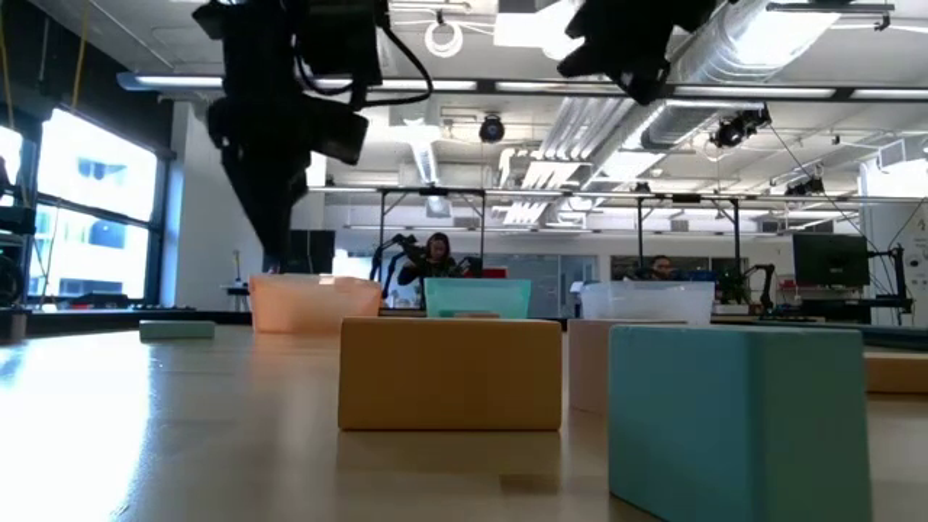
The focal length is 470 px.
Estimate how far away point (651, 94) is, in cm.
37.1
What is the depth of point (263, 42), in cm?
38.3
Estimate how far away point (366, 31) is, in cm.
39.1
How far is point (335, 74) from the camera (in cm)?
41.7
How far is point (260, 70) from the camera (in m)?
0.379
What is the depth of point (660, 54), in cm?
32.6
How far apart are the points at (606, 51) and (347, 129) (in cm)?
21.4
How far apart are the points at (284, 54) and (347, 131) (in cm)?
8.0
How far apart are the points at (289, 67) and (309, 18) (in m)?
0.043
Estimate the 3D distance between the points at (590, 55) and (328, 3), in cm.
23.7
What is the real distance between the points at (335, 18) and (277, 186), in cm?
14.8
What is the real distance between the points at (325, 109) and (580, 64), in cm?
21.1
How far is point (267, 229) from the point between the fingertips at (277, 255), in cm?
3.6
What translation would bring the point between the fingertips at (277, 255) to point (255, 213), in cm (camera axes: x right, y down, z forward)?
-0.3, -3.2, -3.4
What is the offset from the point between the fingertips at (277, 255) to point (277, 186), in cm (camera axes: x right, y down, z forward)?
1.1, -5.4, -2.9
